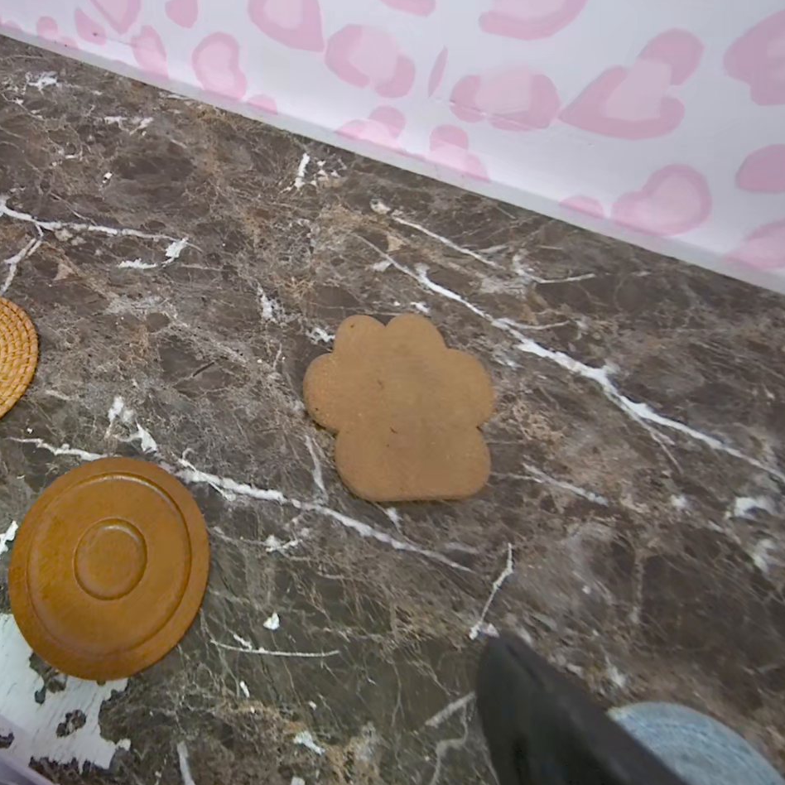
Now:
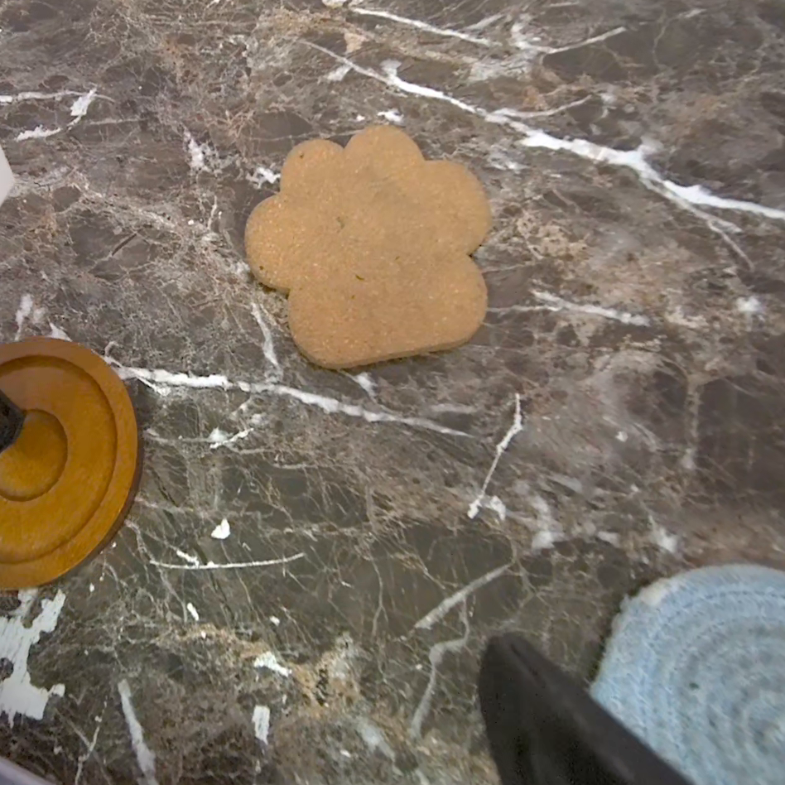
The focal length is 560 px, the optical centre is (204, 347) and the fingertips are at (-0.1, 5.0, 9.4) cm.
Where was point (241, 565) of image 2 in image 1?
[287, 654]
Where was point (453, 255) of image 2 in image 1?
[466, 426]
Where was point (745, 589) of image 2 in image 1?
[675, 723]
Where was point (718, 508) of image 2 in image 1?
[655, 657]
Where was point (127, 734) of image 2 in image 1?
out of view
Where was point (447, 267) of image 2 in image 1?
[461, 434]
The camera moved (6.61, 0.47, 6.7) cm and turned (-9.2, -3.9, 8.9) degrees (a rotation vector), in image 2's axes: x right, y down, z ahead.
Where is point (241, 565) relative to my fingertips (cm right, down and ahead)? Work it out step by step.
Same point in image 1: (287, 654)
Lens distortion: small
With the camera's turn undone = (287, 654) rotated by (9.2, 3.9, -8.9) degrees = (357, 531)
Disparity in x = 357 - 241 = 116 px
Pixels from centre = 357 - 204 = 153 px
Depth = (focal length × move right - pixels from centre × move ahead) / disparity = (560 × 6.61 - 153 × 6.7) / 116 = (3701.6 - 1025.1) / 116 = 2676.5 / 116 = 23.1 cm
Right of the camera ≈ 1.5 cm
Down from the camera ≈ 8.4 cm
Offset = (right, down, depth) - fingertips = (1.5, 8.4, 23.1) - (-0.1, 5.0, 9.4) = (1.6, 3.4, 13.7) cm
If I closed now, would that point be between the fingertips? no
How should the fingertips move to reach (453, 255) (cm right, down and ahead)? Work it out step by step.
Same point in image 1: (466, 426)
Lens distortion: small
With the camera's turn undone = (466, 426) rotated by (9.2, 3.9, -8.9) degrees = (515, 291)
Disparity in x = 515 - 453 = 62 px
Pixels from centre = 515 - 204 = 311 px
Depth = (focal length × move right - pixels from centre × move ahead) / disparity = (560 × 6.61 - 311 × 6.7) / 62 = (3701.6 - 2083.7) / 62 = 1617.9 / 62 = 26.1 cm
Right of the camera ≈ 11.6 cm
Down from the camera ≈ -4.0 cm
Offset = (right, down, depth) - fingertips = (11.6, -4.0, 26.1) - (-0.1, 5.0, 9.4) = (11.7, -9.0, 16.7) cm
If I closed now, would that point be between the fingertips? no
